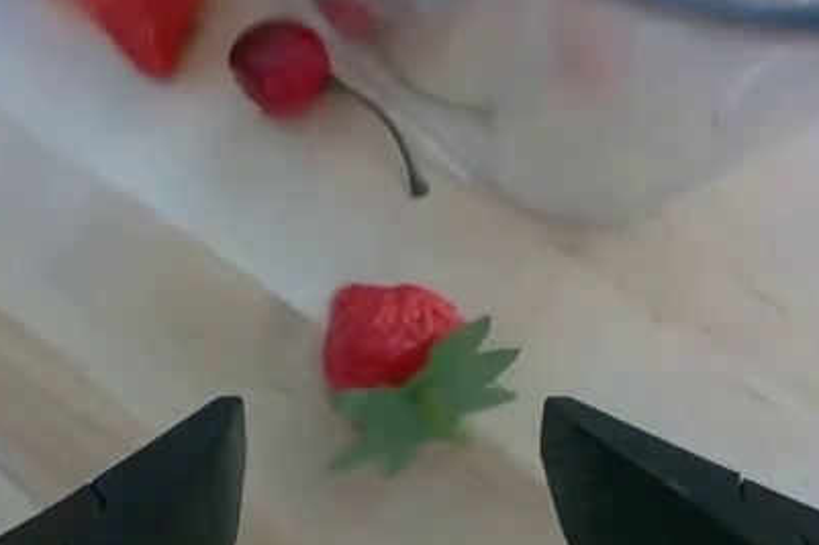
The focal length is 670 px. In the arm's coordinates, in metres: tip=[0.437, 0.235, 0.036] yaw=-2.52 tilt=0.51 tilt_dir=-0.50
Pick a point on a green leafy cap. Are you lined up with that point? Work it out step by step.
Green leafy cap: at (446, 386)
Going straight down, the gripper lands at: (433, 414)
Gap right in the image ≈ 0.003 m
Gap up in the image ≈ 0.005 m
Image right, in the arm's axes = (cos(yaw), sin(yaw)) = (cos(-2.52), sin(-2.52)) = (-0.813, -0.582)
Image up, in the arm's axes = (-sin(yaw), cos(yaw)) = (0.582, -0.813)
Move = gap right * image right + gap up * image up = 0.003 * (-0.813, -0.582) + 0.005 * (0.582, -0.813) = (0.000, -0.006) m
Target = tip + move = (0.437, 0.235) + (0.000, -0.006) = (0.437, 0.229) m
Distance to move = sqrt(0.000^2 + (-0.006)^2) = 0.006 m
Lined up (within 0.02 m)? 0.006 < 0.02, so yes
